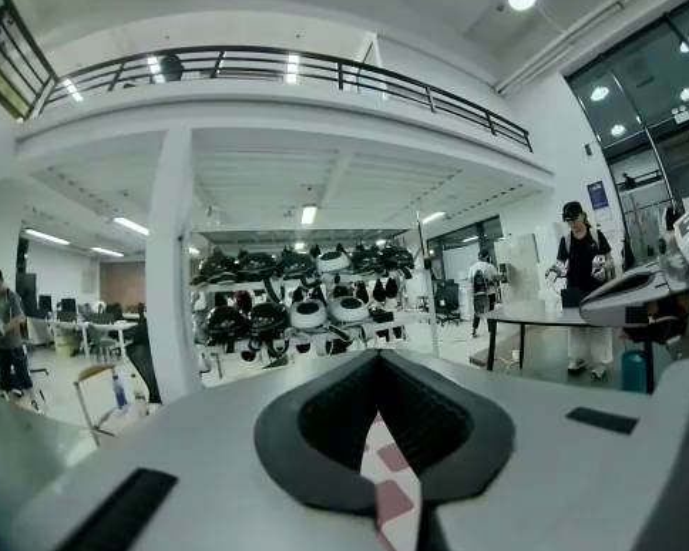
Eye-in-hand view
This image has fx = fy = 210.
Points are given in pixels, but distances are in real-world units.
Measured point to point, the point at (396, 302) and the point at (426, 326) are 345 cm apart.
Measured point to point, the point at (241, 148) and the point at (402, 170) are 210 cm apart.
Measured point to point, the point at (487, 229) and the point at (558, 194) are 208 cm apart.
The extra depth of the point at (426, 326) over the point at (248, 251) is 308 cm.
The distance from the camera to the point at (402, 170) is 275 cm.
From where the picture was taken, the point at (396, 302) is about 239 cm away.
The range from the camera to the point at (558, 194) is 265 cm.
In this image, the point at (487, 229) is behind the point at (241, 148) by roughly 267 cm.
